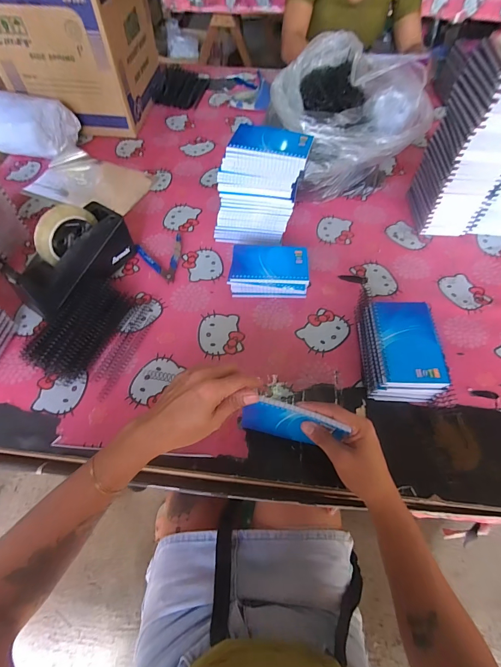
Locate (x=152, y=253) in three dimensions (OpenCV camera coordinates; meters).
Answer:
(-0.192, -0.158, 0.646)

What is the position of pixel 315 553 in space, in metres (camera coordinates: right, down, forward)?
(0.095, 0.322, 0.481)

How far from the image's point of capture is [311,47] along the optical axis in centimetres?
64.3

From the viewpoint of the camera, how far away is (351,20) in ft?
3.386

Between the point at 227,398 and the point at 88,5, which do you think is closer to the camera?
the point at 227,398

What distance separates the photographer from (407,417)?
474 millimetres

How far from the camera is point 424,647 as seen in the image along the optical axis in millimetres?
336

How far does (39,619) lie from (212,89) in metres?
1.744

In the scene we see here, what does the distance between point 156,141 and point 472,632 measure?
1075mm

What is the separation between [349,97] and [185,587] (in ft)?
2.890

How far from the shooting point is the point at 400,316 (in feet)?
1.558

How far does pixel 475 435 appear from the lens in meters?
0.459

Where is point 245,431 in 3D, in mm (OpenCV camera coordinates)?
(-7, 137, 460)

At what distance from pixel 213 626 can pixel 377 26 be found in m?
1.573

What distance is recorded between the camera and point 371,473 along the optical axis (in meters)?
0.367

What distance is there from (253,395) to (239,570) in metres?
0.295

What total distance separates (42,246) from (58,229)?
37 millimetres

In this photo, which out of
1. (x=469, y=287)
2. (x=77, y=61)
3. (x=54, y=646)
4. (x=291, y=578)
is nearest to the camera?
(x=291, y=578)

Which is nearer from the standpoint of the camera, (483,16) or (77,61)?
(77,61)

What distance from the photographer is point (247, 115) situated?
92.5 centimetres

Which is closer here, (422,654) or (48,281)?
(422,654)

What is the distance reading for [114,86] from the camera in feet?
2.512

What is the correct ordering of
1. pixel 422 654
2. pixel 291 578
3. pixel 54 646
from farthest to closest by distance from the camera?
pixel 54 646 → pixel 291 578 → pixel 422 654
